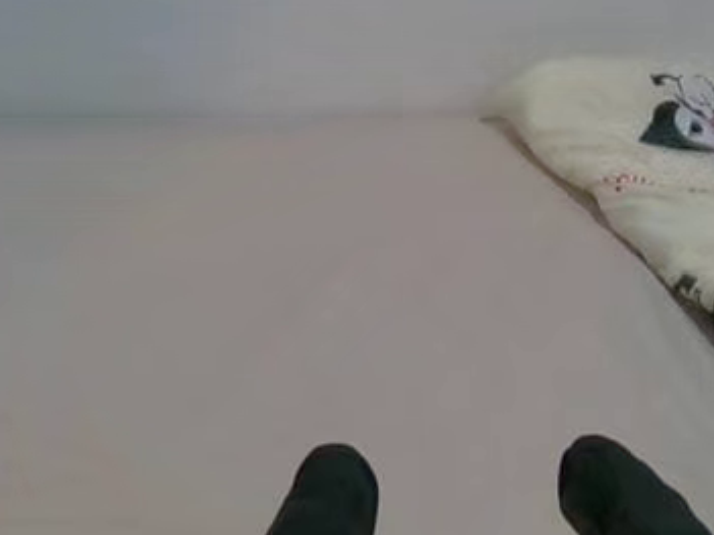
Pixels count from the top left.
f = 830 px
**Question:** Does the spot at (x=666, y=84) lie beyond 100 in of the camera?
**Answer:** no

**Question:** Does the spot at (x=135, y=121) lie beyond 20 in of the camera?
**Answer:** yes

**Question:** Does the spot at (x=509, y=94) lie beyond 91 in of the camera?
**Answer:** no

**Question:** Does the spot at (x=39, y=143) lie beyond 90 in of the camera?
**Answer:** no

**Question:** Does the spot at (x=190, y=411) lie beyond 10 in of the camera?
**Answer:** yes

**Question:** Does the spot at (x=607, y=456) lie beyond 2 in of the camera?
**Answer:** yes

